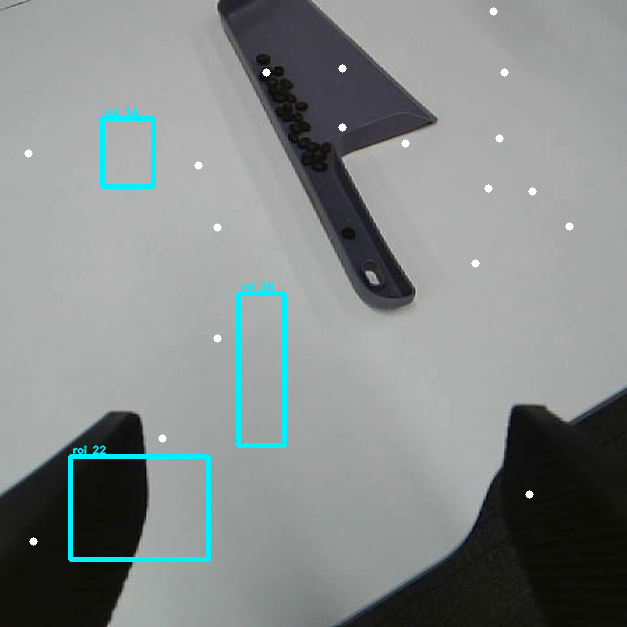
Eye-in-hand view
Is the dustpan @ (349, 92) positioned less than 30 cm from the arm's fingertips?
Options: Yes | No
No
